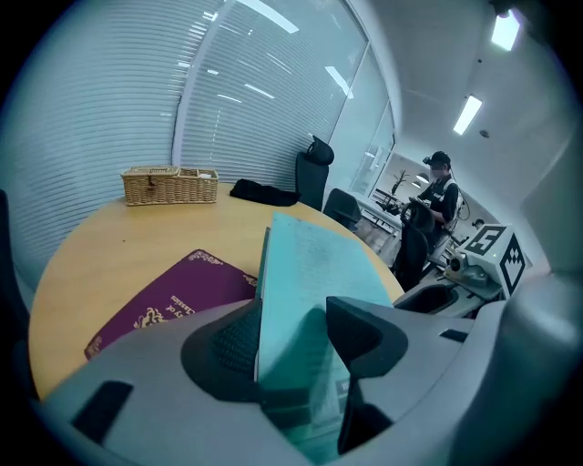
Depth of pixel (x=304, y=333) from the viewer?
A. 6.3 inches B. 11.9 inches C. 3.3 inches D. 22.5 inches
C. 3.3 inches
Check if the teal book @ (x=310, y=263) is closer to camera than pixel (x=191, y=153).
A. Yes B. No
A. Yes
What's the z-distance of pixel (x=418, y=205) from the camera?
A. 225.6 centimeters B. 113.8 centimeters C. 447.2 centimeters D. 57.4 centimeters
D. 57.4 centimeters
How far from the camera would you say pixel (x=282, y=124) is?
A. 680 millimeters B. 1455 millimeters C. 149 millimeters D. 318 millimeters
A. 680 millimeters
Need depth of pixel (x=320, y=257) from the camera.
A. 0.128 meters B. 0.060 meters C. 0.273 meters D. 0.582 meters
A. 0.128 meters
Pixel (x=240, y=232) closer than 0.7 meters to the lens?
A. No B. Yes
B. Yes
